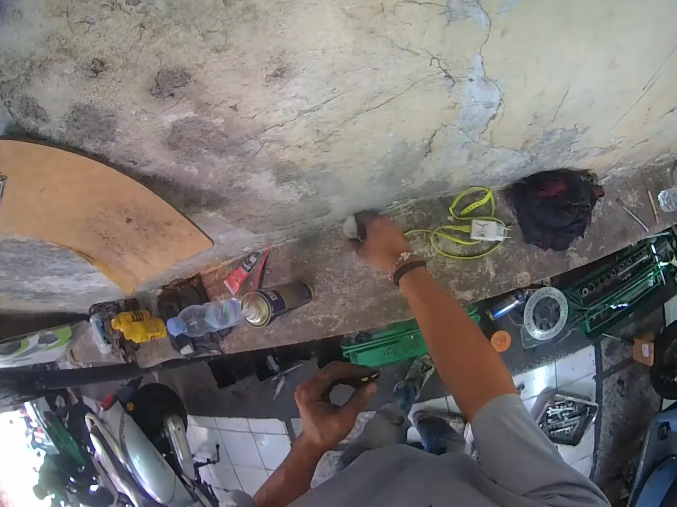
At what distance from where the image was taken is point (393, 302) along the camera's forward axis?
602 mm

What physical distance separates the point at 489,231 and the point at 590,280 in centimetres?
89.5

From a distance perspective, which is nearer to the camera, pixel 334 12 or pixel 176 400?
pixel 334 12

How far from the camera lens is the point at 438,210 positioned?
0.573m

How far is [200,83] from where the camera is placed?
17.8 cm

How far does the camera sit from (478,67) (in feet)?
0.673

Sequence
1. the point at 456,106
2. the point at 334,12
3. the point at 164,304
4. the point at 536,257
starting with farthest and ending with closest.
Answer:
the point at 164,304 → the point at 536,257 → the point at 456,106 → the point at 334,12

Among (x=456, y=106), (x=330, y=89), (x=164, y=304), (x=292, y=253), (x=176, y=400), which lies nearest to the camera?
(x=330, y=89)

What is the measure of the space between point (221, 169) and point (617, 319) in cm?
158.2

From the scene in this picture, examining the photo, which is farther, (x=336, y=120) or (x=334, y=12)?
(x=336, y=120)

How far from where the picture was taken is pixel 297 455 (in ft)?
1.099

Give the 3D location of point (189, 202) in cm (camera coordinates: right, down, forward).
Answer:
(-21.8, -7.3, 37.9)

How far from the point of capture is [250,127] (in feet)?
0.833

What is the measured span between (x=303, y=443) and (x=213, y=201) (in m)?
0.365

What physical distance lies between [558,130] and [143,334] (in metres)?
1.080

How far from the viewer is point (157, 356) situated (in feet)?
2.688

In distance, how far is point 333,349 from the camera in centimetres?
121.4

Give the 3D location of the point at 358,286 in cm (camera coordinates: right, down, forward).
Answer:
(4.2, 7.1, 62.5)

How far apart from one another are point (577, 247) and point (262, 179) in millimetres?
642

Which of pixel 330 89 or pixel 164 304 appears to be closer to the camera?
pixel 330 89

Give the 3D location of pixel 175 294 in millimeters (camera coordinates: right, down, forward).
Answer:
(-480, 120, 749)

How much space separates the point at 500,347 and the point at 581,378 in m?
0.640

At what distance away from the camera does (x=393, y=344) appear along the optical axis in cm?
116.5
